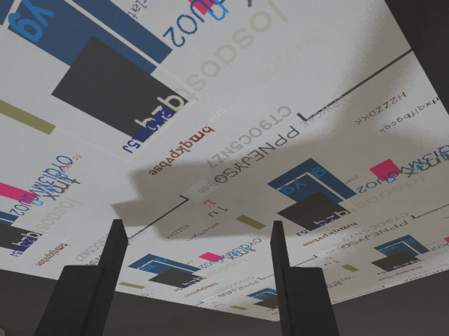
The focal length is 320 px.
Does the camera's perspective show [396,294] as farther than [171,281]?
Yes

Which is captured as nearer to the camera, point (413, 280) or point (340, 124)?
point (340, 124)

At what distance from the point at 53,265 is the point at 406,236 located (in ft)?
0.658

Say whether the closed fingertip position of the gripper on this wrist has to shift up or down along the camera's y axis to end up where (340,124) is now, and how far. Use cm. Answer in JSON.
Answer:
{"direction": "up", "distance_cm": 4.2}

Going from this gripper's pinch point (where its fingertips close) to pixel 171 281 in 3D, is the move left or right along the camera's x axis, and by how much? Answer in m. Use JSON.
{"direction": "left", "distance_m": 0.023}

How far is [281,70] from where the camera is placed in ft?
0.290

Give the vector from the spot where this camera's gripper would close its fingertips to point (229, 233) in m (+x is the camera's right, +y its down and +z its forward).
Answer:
(0.014, 0.006, 0.024)

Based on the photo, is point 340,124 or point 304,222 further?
point 304,222

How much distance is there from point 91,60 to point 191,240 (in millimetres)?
107

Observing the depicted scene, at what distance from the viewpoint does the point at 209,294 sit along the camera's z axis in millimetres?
237

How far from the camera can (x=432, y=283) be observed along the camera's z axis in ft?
0.858

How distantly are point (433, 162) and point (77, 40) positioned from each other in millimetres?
135

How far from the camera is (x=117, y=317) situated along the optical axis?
26.2 cm

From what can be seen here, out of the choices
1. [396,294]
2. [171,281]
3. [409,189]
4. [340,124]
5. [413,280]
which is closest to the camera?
[340,124]

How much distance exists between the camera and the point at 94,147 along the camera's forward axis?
0.347 feet

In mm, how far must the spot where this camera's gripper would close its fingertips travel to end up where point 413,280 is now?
206

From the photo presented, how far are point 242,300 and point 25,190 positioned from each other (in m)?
0.190

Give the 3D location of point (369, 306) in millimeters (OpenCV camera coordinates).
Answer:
(140, 134, 304)

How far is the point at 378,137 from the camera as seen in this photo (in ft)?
0.372

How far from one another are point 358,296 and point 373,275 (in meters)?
0.052

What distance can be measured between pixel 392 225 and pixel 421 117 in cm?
8.2

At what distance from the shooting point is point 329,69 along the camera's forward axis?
8.9cm

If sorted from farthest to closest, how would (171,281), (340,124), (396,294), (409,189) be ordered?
(396,294) → (171,281) → (409,189) → (340,124)

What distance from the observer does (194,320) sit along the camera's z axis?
0.293m

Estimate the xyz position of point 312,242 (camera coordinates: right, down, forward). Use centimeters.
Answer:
(5.0, 4.2, 17.9)

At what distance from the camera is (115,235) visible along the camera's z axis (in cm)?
12.6

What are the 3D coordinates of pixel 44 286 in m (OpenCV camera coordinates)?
(-0.113, 0.075, 0.198)
